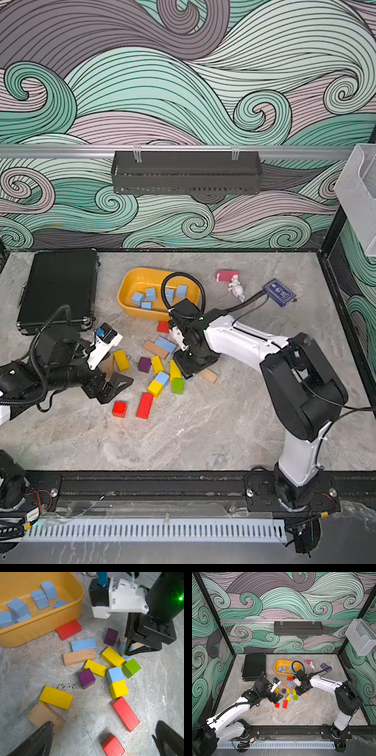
To be level with the yellow tub located at (30,635), the gripper must still advance 7 in.
For the TCP to aim directly at the yellow tub located at (30,635), the required in-plane correction is 7 in to the left and 2 in up.
